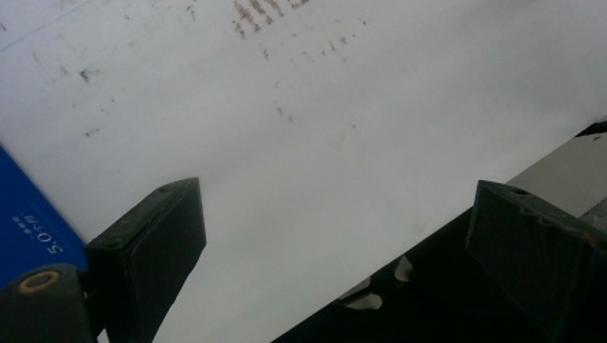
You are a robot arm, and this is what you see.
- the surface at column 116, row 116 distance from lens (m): 0.230
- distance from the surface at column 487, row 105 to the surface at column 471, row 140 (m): 0.034
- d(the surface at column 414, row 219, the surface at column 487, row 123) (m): 0.108
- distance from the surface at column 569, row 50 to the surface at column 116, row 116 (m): 0.389
